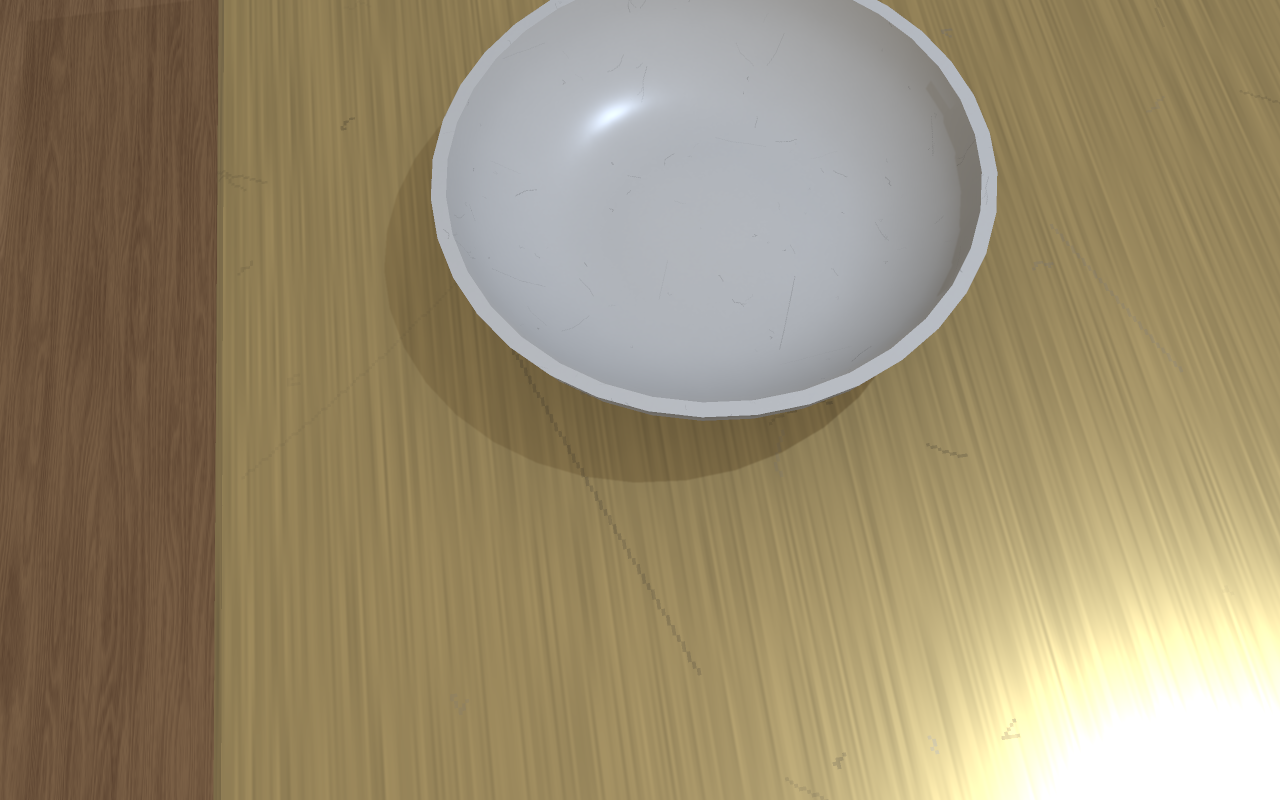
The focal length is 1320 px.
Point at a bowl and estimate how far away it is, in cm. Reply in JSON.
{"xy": [714, 198], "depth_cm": 28.5}
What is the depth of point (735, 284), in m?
0.28
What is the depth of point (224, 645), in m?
0.25
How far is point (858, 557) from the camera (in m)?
0.25
